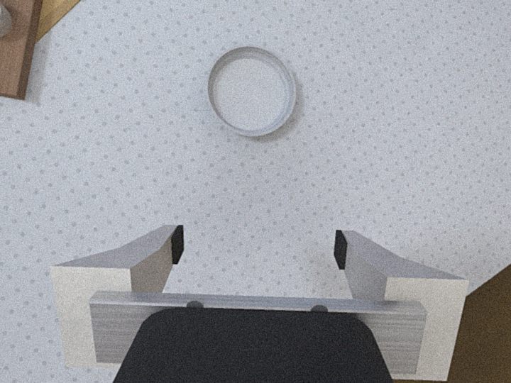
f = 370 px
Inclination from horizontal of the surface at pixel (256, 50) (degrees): 71°
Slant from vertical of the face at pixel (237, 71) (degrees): 90°
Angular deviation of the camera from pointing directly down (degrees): 11°
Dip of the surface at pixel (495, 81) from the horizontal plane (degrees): 0°
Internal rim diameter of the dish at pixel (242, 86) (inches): 3.1 inches
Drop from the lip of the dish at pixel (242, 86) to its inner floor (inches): 0.5 inches
